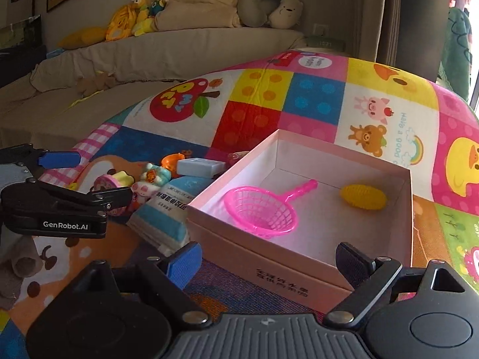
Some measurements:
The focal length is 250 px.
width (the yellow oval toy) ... 3.2 centimeters
